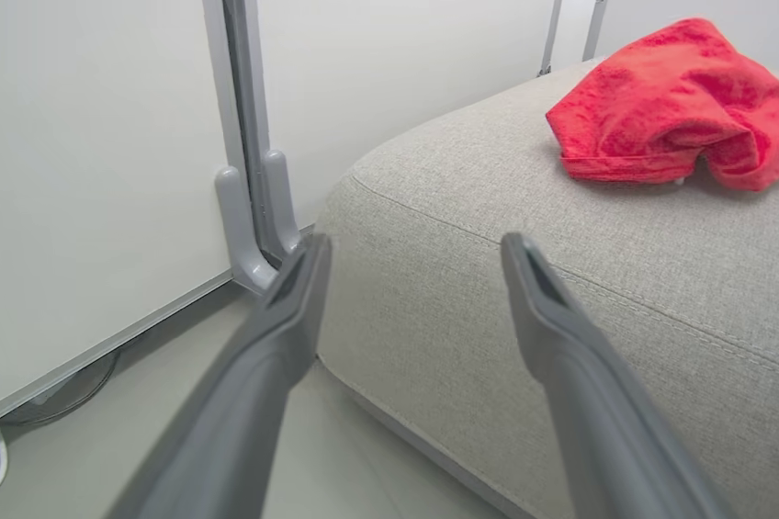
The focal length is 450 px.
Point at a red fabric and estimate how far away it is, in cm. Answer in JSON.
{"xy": [675, 102], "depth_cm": 32.1}
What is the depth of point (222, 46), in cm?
56.5
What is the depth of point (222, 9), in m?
0.552
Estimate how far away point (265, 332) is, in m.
0.076
